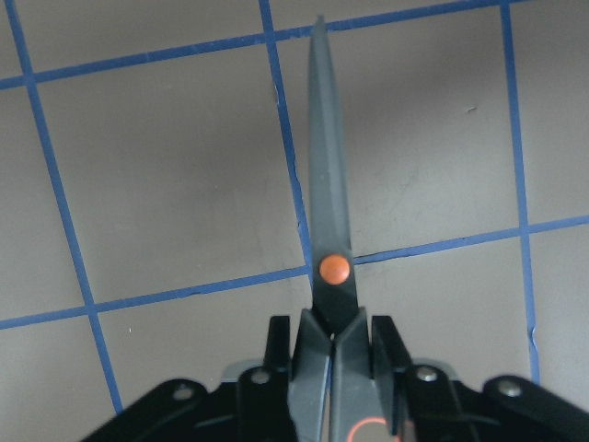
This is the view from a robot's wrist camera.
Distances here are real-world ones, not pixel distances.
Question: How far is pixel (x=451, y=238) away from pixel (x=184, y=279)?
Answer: 11.5 inches

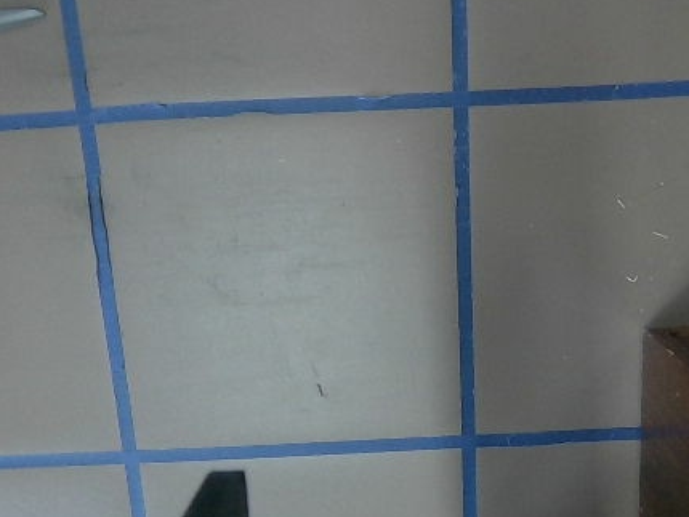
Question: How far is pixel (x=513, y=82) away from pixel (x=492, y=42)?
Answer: 1.1 inches

